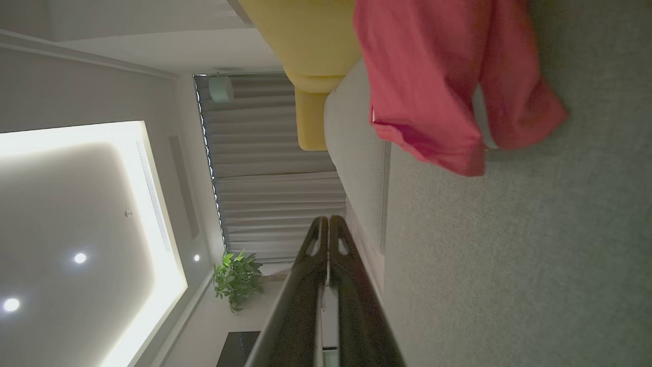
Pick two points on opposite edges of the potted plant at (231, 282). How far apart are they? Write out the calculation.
True size ≈ 70.4 cm
Endpoints: (216, 295), (256, 262)
Apparent size = √((256 - 216)² + (295 - 262)²) = 52 px
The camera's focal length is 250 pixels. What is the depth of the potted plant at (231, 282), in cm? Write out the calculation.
Distance from the camera = focal length · true size / apparent size = 250 · 70.4 / 52 = 338.5 cm
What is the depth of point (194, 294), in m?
3.633
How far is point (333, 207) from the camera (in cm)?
399.4
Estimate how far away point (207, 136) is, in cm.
357.8
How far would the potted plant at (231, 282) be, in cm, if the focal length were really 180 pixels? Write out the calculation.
Distance from the camera = focal length · true size / apparent size = 180 · 70.4 / 52 = 243.7 cm
